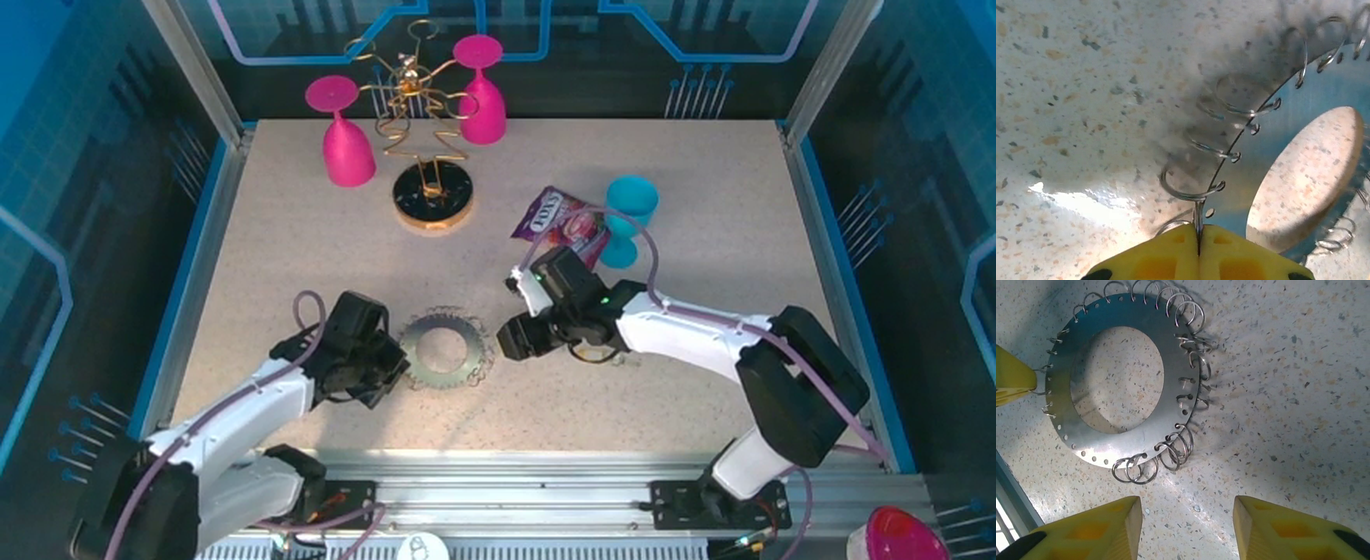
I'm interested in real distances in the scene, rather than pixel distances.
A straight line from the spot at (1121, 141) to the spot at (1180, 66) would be 1.3 inches long.
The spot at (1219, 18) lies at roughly 3.7 inches from the camera.
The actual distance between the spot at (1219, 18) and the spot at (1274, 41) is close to 1.1 inches.
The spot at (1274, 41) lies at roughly 4.2 inches from the camera.
